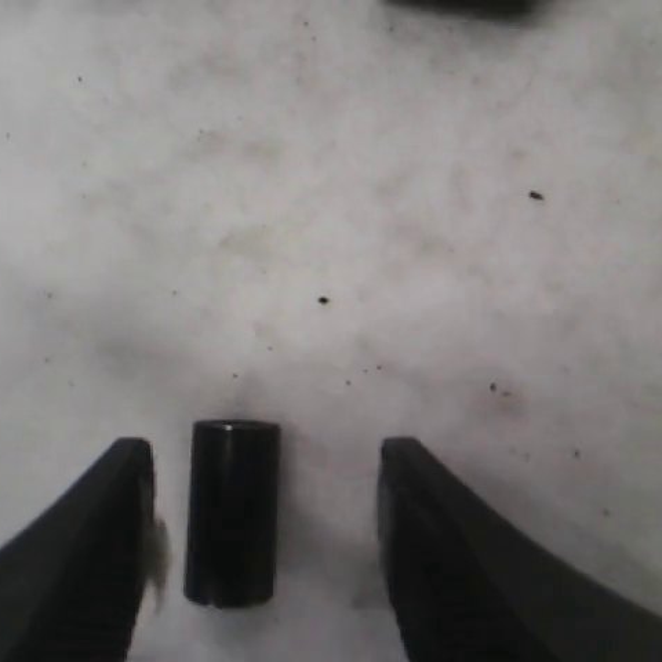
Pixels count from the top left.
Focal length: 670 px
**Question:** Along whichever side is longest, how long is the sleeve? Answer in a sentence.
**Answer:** A ruler laid along the sleeve would read about 3.5 cm.

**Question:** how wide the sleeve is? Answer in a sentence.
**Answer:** The sleeve measures 1.7 cm across.

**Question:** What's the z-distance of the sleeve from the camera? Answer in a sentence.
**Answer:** From the lens, the sleeve is about 12.8 cm away.

